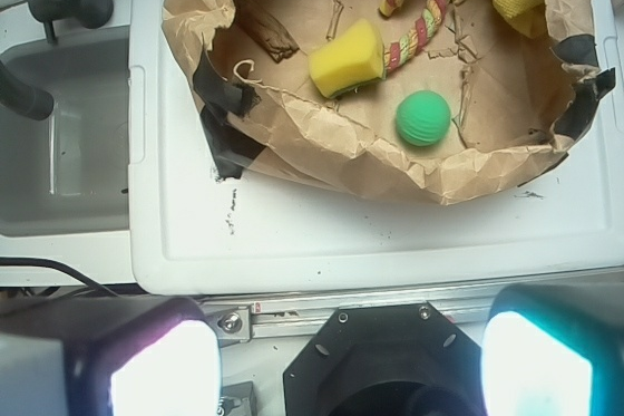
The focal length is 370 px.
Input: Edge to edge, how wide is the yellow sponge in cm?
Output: 3.7
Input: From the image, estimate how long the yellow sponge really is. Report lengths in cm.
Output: 5.6
